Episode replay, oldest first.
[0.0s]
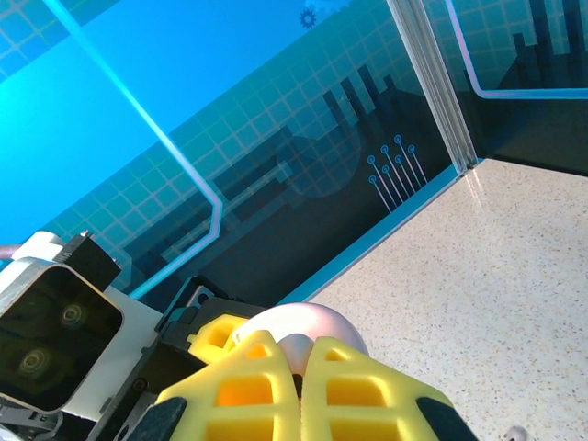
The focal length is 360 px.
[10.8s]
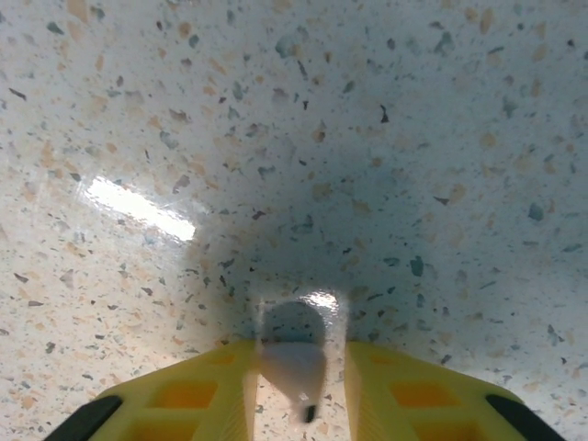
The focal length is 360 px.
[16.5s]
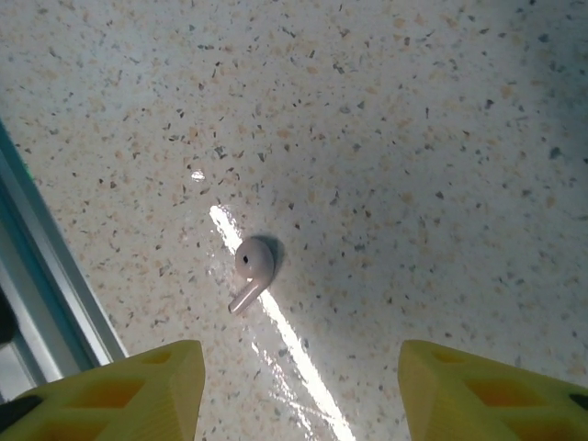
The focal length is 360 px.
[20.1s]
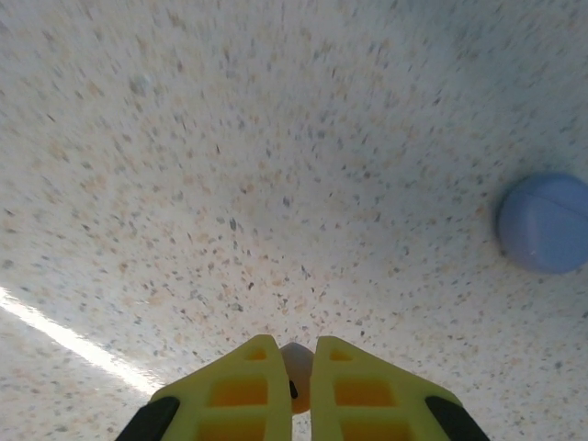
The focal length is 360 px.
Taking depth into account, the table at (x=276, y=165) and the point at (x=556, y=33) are 6in apart.
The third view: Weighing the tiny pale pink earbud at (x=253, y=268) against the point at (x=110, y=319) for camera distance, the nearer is the tiny pale pink earbud at (x=253, y=268).
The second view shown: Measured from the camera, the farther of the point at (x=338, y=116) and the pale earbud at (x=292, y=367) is the pale earbud at (x=292, y=367).
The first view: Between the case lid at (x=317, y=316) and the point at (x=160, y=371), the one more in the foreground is the case lid at (x=317, y=316).
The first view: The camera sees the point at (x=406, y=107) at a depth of 30in.
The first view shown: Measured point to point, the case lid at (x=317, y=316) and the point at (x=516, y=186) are 27in apart.
